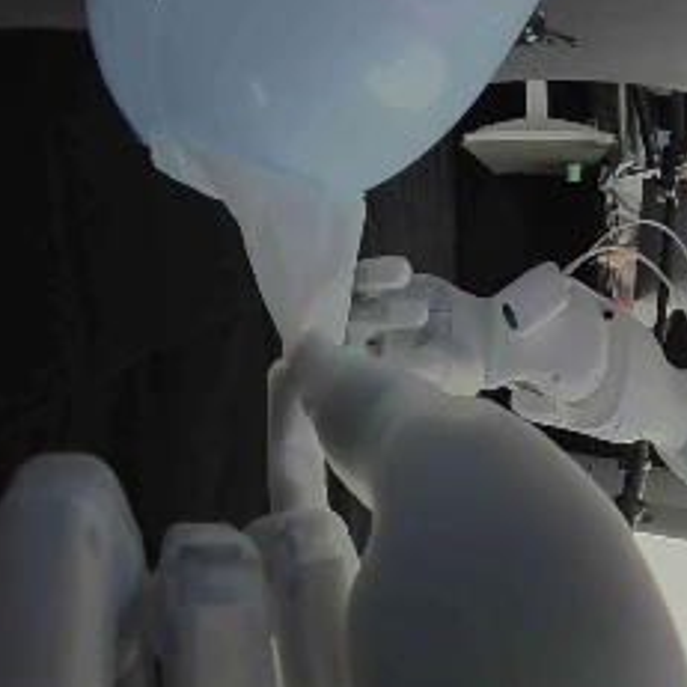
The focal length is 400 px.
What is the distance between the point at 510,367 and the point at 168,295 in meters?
0.644

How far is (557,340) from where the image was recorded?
12.55 inches

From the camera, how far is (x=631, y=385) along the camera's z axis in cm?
33.8

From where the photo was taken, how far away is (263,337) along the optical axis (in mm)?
995

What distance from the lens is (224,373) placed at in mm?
885

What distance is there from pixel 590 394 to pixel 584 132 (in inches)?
51.17

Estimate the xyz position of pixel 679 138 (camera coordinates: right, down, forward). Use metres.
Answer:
(0.586, -0.347, 0.566)

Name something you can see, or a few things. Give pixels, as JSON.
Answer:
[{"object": "mask", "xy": [298, 328]}]

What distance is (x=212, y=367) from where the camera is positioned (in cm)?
85.3

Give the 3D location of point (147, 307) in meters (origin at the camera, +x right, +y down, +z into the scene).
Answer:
(-0.358, -0.067, 0.703)

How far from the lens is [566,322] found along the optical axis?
32.0 centimetres

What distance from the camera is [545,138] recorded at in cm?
132.4

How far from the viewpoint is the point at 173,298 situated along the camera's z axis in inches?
29.91
